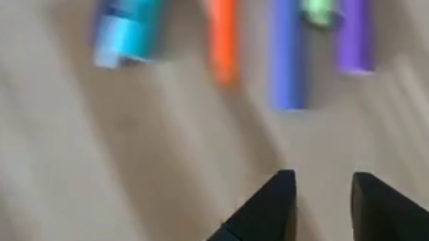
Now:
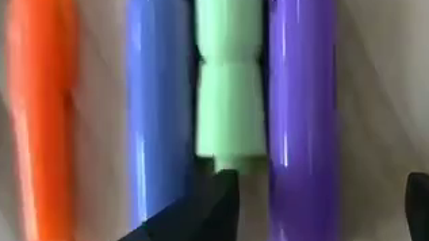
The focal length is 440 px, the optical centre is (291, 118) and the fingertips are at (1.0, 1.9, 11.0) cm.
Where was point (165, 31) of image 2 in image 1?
out of view
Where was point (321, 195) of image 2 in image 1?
[365, 32]
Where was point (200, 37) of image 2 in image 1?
out of view
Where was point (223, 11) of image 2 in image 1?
out of view
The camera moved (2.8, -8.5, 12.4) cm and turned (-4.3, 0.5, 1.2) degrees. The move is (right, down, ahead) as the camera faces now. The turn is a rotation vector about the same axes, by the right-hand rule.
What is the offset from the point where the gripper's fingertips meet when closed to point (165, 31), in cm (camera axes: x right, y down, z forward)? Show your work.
Match in image 1: out of view, so can't triangulate
Depth ≈ 11.1 cm
Right of the camera = (x - centre x) × depth / focal length = (165 - 291) × 11.1 / 440 = -3.2 cm
Down from the camera = (y - centre y) × depth / focal length = (31 - 118) × 11.1 / 440 = -2.2 cm
Offset = (right, down, depth) - fingertips = (-3.2, -2.2, 11.1) - (1.0, 1.9, 11.0) = (-4.2, -4.1, 0.1) cm
Between the fingers? no
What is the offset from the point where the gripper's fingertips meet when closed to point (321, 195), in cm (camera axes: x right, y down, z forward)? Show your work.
Match in image 1: (365, 32)
Lens distortion: small
Without the rotation = (365, 32) rotated by (4.3, -0.5, -1.2) degrees = (360, -4)
Disparity in y = -4 - 195 = -199 px
Pixels from centre = -4 - 118 = -122 px
Depth = (focal length × move down - pixels from centre × move ahead) / disparity = (440 × (-8.5) - (-122) × 12.4) / (-199) = (-3740 - (-1512.8)) / (-199) = -2227.2 / (-199) = 11.2 cm
Right of the camera = (x - centre x) × depth / focal length = (321 - 291) × 11.2 / 440 = 0.8 cm
Down from the camera = (y - centre y) × depth / focal length = (195 - 118) × 11.2 / 440 = 2.0 cm
Offset = (right, down, depth) - fingertips = (0.8, 2.0, 11.2) - (1.0, 1.9, 11.0) = (-0.2, 0.1, 0.2) cm
Between the fingers? yes
